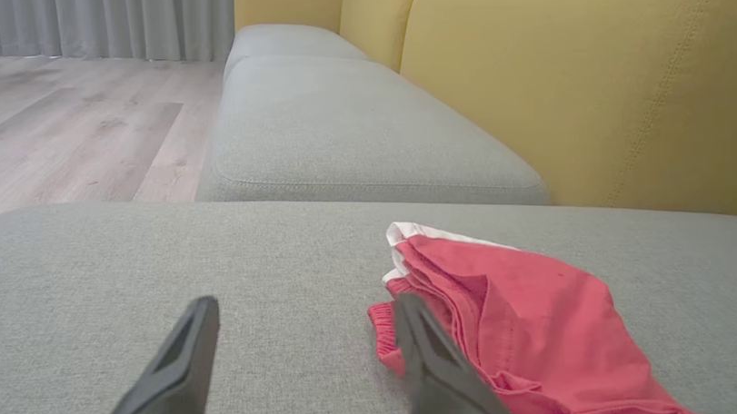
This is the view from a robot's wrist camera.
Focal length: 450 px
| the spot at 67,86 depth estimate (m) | 2.453 |
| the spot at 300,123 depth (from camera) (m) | 0.797 |
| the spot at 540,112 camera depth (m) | 0.886 |
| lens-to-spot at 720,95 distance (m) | 0.667 |
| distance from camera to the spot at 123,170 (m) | 1.444 |
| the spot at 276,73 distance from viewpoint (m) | 1.202 |
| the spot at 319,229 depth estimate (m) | 0.425 |
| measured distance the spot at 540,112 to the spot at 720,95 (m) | 0.271 |
